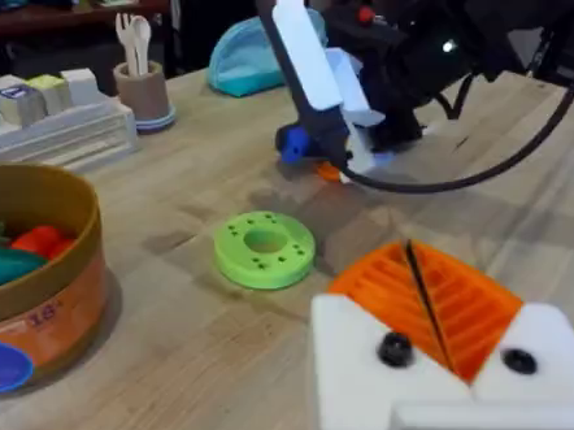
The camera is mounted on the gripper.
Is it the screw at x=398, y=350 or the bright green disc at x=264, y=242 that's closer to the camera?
screw
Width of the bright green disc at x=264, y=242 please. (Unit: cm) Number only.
8.4
